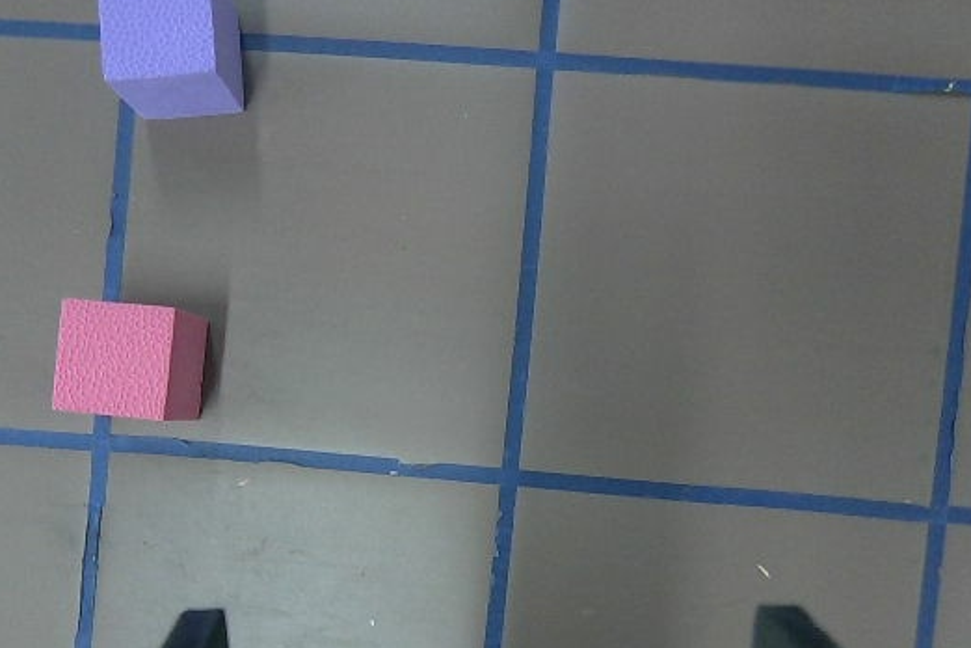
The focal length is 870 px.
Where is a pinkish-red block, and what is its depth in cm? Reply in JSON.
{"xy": [127, 360], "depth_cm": 44.9}
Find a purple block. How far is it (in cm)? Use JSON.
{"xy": [170, 21], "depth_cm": 43.9}
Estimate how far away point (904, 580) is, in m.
0.49
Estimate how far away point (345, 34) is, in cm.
49.9
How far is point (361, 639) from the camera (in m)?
0.51
